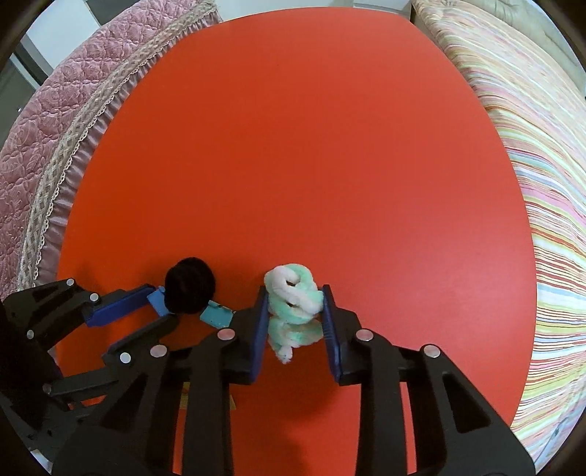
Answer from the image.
Comparing the spot at [356, 218] and the mint-and-white twisted fuzzy scrunchie near [293, 304], the more distant object is the spot at [356, 218].
The photo places the spot at [135, 350] at a depth of 9.6 cm.
The range from the camera to the spot at [463, 189] is 13.3 cm.
The estimated distance from the spot at [384, 87] to the mint-and-white twisted fuzzy scrunchie near [293, 304] is 21.4 cm.
Out of the spot at [414, 70] and the spot at [308, 204], the one further from the camera is the spot at [414, 70].
The camera is separated from the spot at [384, 87] by 17.4 cm.
